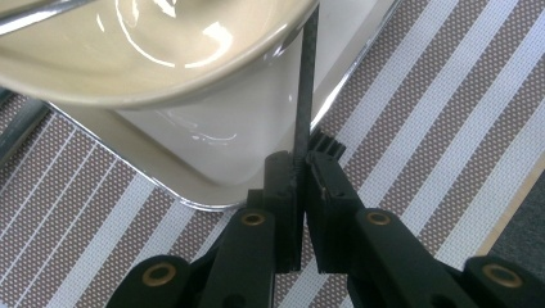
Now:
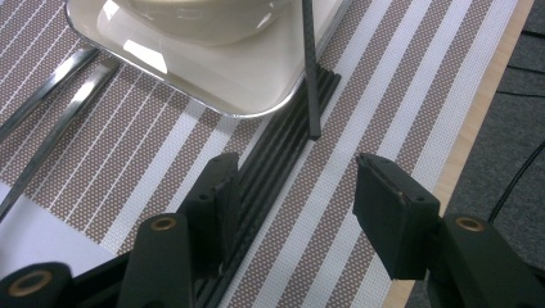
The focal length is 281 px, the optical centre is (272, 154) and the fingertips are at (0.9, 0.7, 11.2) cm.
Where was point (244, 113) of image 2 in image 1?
[202, 203]
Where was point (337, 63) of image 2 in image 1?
[341, 129]
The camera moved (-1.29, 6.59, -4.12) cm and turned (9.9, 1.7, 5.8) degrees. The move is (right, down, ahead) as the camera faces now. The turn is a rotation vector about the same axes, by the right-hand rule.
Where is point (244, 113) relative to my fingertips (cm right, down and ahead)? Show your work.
Same point in image 1: (202, 203)
Lens distortion: small
Corrected for the turn = (202, 203) rotated by (-9.9, -1.7, -5.8) degrees = (198, 263)
Parallax in y = 263 - 113 = 150 px
Pixels from centre = 263 - 154 = 109 px
Depth = (focal length × move down - pixels from centre × move ahead) / parallax = (281 × 6.59 - 109 × (-4.12)) / 150 = (1851.79 - (-449.08)) / 150 = 2300.87 / 150 = 15.3 cm
Right of the camera = (x - centre x) × depth / focal length = (244 - 272) × 15.3 / 281 = -1.5 cm
Down from the camera = (y - centre y) × depth / focal length = (113 - 154) × 15.3 / 281 = -2.2 cm
Offset = (right, down, depth) - fingertips = (-1.5, -2.2, 15.3) - (0.9, 0.7, 11.2) = (-2.4, -2.9, 4.1) cm
Between the fingers? no
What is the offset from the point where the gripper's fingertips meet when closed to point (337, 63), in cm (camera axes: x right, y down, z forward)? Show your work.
Same point in image 1: (341, 129)
Lens distortion: small
Corrected for the turn = (341, 129) rotated by (-9.9, -1.7, -5.8) degrees = (332, 171)
Parallax in y = 171 - 63 = 108 px
Pixels from centre = 171 - 154 = 17 px
Depth = (focal length × move down - pixels from centre × move ahead) / parallax = (281 × 6.59 - 17 × (-4.12)) / 108 = (1851.79 - (-70.04)) / 108 = 1921.83 / 108 = 17.8 cm
Right of the camera = (x - centre x) × depth / focal length = (337 - 272) × 17.8 / 281 = 4.1 cm
Down from the camera = (y - centre y) × depth / focal length = (63 - 154) × 17.8 / 281 = -5.8 cm
Offset = (right, down, depth) - fingertips = (4.1, -5.8, 17.8) - (0.9, 0.7, 11.2) = (3.2, -6.5, 6.6) cm
Between the fingers? no
